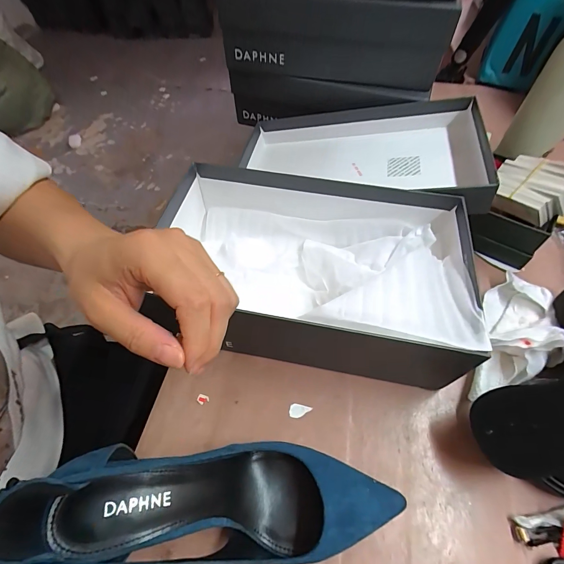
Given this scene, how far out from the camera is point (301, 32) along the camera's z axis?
42.1 centimetres

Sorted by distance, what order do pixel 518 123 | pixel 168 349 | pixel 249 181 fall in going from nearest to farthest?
pixel 168 349 → pixel 249 181 → pixel 518 123

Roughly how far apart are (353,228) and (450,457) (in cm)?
25.1

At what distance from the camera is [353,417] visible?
0.998 ft

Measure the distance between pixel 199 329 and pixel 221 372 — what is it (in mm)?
175

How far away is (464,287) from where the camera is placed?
0.28 meters

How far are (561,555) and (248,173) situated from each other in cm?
42.7

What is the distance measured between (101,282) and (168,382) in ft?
0.59

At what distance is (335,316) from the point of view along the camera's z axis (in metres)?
0.25

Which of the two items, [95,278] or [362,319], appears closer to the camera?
[95,278]

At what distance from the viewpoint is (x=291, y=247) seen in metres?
0.40

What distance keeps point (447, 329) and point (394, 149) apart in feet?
1.13

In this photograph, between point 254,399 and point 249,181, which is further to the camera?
point 249,181

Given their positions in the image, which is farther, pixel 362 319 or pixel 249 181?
pixel 249 181

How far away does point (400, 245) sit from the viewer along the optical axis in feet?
1.19

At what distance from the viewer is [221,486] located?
0.795ft

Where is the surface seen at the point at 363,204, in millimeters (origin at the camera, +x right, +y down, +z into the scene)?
(92, -87, 365)

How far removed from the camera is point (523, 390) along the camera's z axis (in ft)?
0.83

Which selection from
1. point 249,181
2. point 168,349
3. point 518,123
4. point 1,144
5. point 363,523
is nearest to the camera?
point 168,349

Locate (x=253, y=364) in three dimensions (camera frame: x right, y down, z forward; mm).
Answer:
(-29, 84, 329)

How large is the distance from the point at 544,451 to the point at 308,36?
1.694 ft

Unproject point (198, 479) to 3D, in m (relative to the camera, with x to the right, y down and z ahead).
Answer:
(-0.060, 0.141, 0.232)

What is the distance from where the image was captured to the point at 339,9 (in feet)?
1.19
